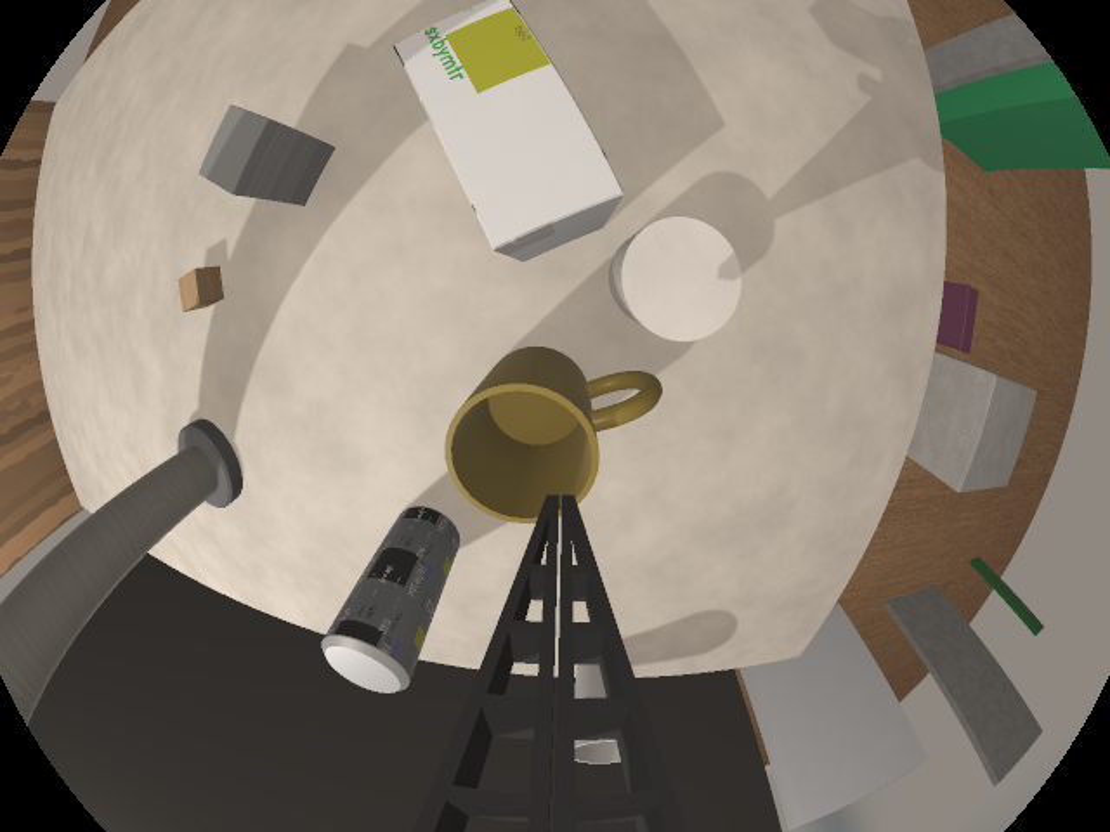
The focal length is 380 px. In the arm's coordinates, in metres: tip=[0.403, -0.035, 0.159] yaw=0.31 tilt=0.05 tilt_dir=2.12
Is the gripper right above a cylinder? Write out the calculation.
Cylinder: pixel (677, 278)
Going straight down, the gripper lands at: (565, 376)
Offset right in the picture ≈ 0.050 m
Offset up in the picture ≈ 0.061 m
Picture right, in the arm's axes = (cos(yaw), sin(yaw)) = (cos(0.31), sin(0.31)) = (0.952, 0.305)
Picture up, in the arm's axes = (-sin(yaw), cos(yaw)) = (-0.305, 0.952)
Move = offset right · picture right + offset up · picture up = 0.050 · (0.952, 0.305) + 0.061 · (-0.305, 0.952) = (0.029, 0.073) m
Target = tip + move = (0.403, -0.035) + (0.029, 0.073) = (0.432, 0.038) m
Distance to move = √(0.029² + 0.073²) = 0.079 m
Lined up (within 0.02 m)? 0.079 ≥ 0.02, so no
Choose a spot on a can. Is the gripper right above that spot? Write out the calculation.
Can: pixel (394, 602)
Going straight down, the gripper lands at: (565, 376)
Offset right in the picture ≈ -0.091 m
Offset up in the picture ≈ -0.103 m
Picture right, in the arm's axes = (cos(yaw), sin(yaw)) = (cos(0.31), sin(0.31)) = (0.952, 0.305)
Picture up, in the arm's axes = (-sin(yaw), cos(yaw)) = (-0.305, 0.952)
Move = offset right · picture right + offset up · picture up = -0.091 · (0.952, 0.305) + (-0.103) · (-0.305, 0.952) = (-0.055, -0.126) m
Target = tip + move = (0.403, -0.035) + (-0.055, -0.126) = (0.348, -0.161) m
Distance to move = √((-0.055)² + (-0.126)²) = 0.137 m
Lined up (within 0.02 m)? 0.137 ≥ 0.02, so no
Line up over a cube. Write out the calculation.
Cube: pixel (200, 288)
Going straight down, the gripper lands at: (565, 376)
Offset right in the picture ≈ -0.278 m
Offset up in the picture ≈ 0.081 m
Picture right, in the arm's axes = (cos(yaw), sin(yaw)) = (cos(0.31), sin(0.31)) = (0.952, 0.305)
Picture up, in the arm's axes = (-sin(yaw), cos(yaw)) = (-0.305, 0.952)
Move = offset right · picture right + offset up · picture up = -0.278 · (0.952, 0.305) + 0.081 · (-0.305, 0.952) = (-0.289, -0.008) m
Target = tip + move = (0.403, -0.035) + (-0.289, -0.008) = (0.114, -0.043) m
Distance to move = √((-0.289)² + (-0.008)²) = 0.289 m
Lined up to begin with (within 0.02 m)? 0.289 ≥ 0.02, so no
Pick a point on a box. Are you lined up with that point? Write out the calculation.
Box: pixel (510, 130)
Going straight down, the gripper lands at: (565, 376)
Offset right in the picture ≈ -0.019 m
Offset up in the picture ≈ 0.113 m
Picture right, in the arm's axes = (cos(yaw), sin(yaw)) = (cos(0.31), sin(0.31)) = (0.952, 0.305)
Picture up, in the arm's axes = (-sin(yaw), cos(yaw)) = (-0.305, 0.952)
Move = offset right · picture right + offset up · picture up = -0.019 · (0.952, 0.305) + 0.113 · (-0.305, 0.952) = (-0.053, 0.102) m
Target = tip + move = (0.403, -0.035) + (-0.053, 0.102) = (0.350, 0.067) m
Distance to move = √((-0.053)² + 0.102²) = 0.115 m
Lined up (within 0.02 m)? 0.115 ≥ 0.02, so no
